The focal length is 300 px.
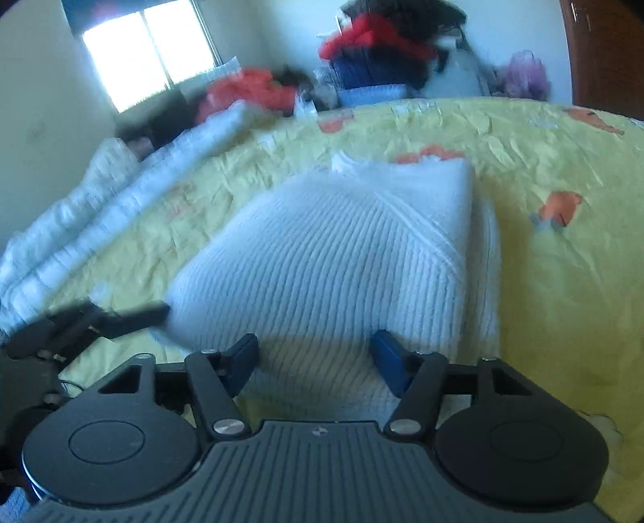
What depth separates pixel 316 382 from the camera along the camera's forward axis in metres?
0.129

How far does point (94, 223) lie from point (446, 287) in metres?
0.729

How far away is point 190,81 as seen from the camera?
1876mm

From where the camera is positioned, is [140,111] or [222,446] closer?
[222,446]

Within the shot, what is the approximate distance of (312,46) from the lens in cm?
208.5

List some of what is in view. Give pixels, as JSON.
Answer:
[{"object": "glaring window", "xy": [149, 52]}]

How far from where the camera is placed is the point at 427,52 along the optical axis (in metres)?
1.335

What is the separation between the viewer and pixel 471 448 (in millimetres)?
47

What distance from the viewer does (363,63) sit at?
134.5cm

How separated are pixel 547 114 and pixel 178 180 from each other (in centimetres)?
80.1

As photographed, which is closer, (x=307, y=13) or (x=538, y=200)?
(x=538, y=200)

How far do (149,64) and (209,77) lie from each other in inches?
20.20

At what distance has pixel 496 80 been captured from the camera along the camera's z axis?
4.362ft

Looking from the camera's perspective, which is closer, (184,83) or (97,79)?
(97,79)

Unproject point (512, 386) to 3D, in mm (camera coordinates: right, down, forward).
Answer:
(56, 34, 69)

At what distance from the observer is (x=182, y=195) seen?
58.0 cm

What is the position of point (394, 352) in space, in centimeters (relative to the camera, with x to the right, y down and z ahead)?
(2.7, 2.9, 10.3)

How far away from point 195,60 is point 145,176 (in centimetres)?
206.7
